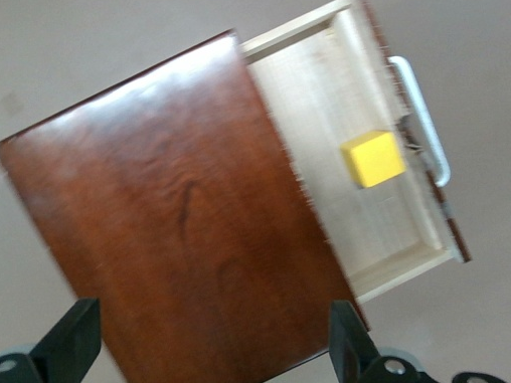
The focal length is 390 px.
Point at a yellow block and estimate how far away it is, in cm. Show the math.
Location: (372, 157)
Opposite edges: (348, 168), (397, 147)
Size in pixels = √((397 − 348)² + (168 − 147)²) = 53 px
Real size ≈ 6.0 cm
Distance from the camera = focal length × real size / size in pixels = 390 × 6.0 / 53 = 44.2 cm
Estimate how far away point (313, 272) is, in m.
0.400
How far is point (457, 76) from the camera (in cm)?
59.1
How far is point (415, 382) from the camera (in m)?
0.098
